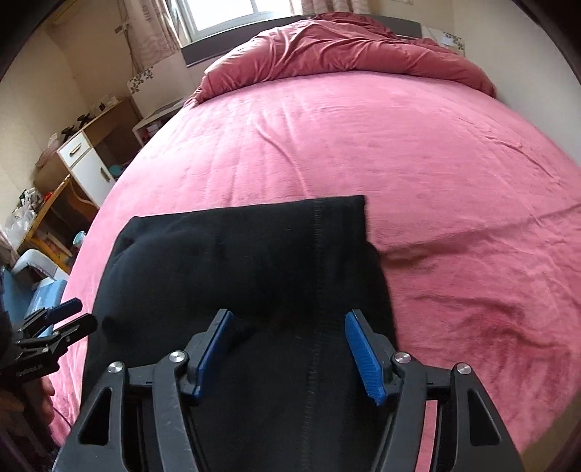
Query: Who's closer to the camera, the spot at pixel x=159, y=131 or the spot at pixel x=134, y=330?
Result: The spot at pixel x=134, y=330
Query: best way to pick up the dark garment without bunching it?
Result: Pinch two corners, lift slowly
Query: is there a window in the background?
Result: Yes, part of a window shows at the top of the photo.
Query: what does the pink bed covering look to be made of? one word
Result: Fabric
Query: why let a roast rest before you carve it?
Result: Resting helps the meat hold on to its juices when it's cut.
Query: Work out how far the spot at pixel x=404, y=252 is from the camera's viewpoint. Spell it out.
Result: Twenty centimetres
